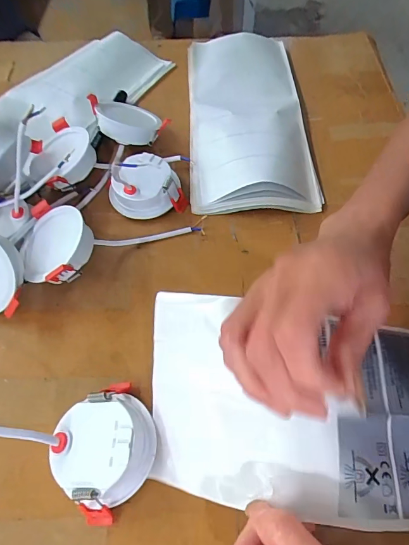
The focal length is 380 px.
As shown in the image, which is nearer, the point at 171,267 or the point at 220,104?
the point at 171,267

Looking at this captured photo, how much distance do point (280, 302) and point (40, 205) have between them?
0.863ft

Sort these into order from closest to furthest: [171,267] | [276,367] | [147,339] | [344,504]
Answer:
[276,367], [344,504], [147,339], [171,267]

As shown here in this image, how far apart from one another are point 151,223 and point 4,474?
0.239 m

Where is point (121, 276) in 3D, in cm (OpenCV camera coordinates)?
(-7.6, 0.4, 34.7)

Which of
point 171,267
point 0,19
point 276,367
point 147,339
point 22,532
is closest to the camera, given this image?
point 276,367

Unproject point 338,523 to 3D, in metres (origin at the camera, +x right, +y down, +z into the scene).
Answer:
(0.078, 0.147, 0.221)

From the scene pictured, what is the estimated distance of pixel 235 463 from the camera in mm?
234

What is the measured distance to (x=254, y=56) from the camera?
1.621 feet

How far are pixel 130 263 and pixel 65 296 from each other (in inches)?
2.52

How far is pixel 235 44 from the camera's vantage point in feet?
1.638

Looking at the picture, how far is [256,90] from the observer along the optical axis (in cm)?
46.0

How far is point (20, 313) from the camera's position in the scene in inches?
12.85

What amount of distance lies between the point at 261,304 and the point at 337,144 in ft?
1.057

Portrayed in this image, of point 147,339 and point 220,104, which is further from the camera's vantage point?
point 220,104

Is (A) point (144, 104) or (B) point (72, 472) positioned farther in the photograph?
(A) point (144, 104)

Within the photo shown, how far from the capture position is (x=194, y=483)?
0.244m

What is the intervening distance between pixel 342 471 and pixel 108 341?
0.644 ft

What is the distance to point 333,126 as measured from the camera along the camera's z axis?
45.7 cm

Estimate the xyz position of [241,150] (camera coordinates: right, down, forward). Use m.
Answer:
(0.039, -0.128, 0.396)

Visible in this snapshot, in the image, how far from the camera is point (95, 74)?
490mm

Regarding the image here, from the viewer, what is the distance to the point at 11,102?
1.519 ft

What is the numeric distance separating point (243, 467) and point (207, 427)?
3.2cm
